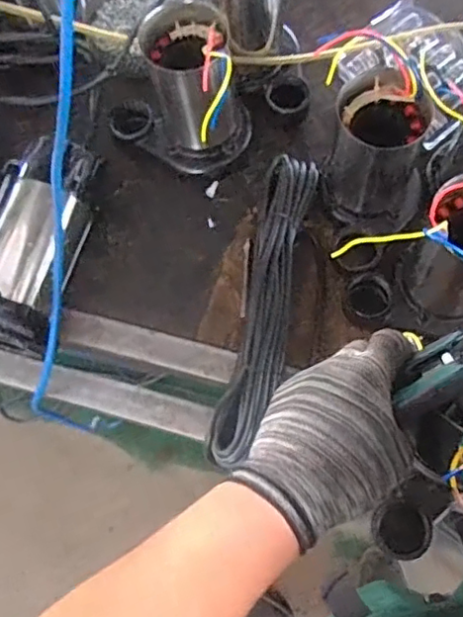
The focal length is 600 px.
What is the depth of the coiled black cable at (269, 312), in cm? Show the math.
Edges: (295, 158), (231, 467)
Physical size: about 35.0 cm
Size in pixels = sqrt((295 - 231)^2 + (467 - 158)^2) = 316 px
Depth = focal length * physical size / size in pixels = 600 * 35.0 / 316 = 66.5 cm
